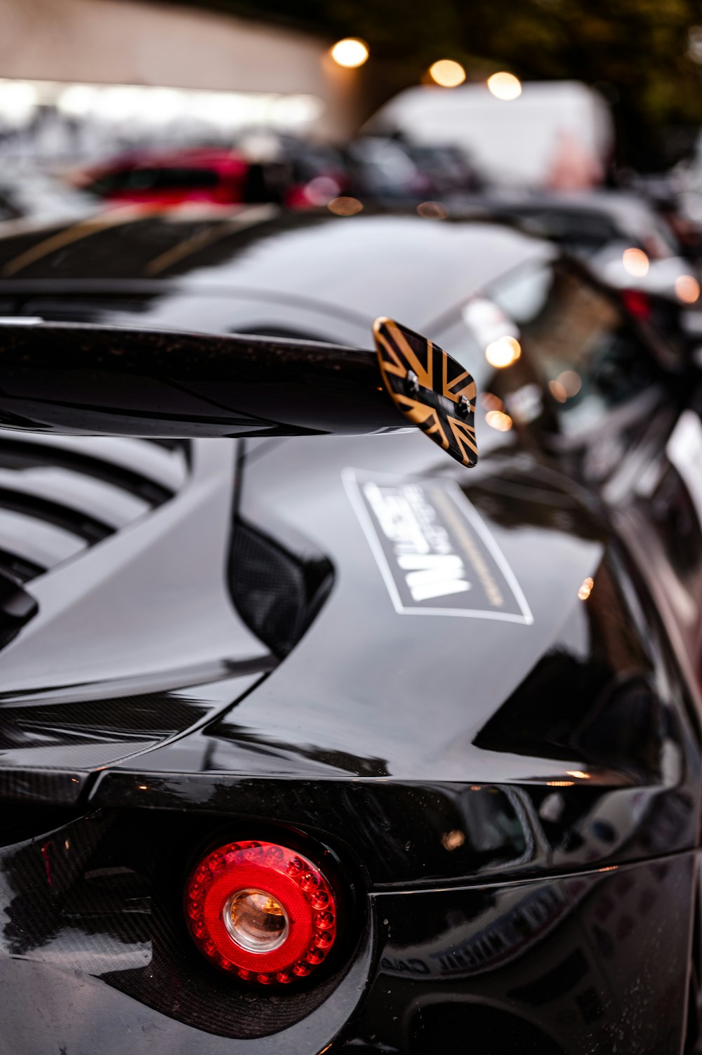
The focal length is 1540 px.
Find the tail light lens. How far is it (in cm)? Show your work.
Position in the image: (261, 912)
Endpoints: (191, 872), (328, 950)
Size in pixels = √((328 − 191)² + (950 − 872)²) = 158 px
Real size ≈ 14.9 cm
Depth = focal length × real size / size in pixels = 1540 × 14.9 / 158 = 145.2 cm
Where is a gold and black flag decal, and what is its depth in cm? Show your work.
Position in the image: (429, 388)
Endpoints: (379, 319), (477, 459)
Size in pixels = √((477 − 379)² + (459 − 319)²) = 171 px
Real size ≈ 15.8 cm
Depth = focal length × real size / size in pixels = 1540 × 15.8 / 171 = 142.3 cm
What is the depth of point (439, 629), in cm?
153.0
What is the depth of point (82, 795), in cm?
144.5
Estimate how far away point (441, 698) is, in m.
1.500
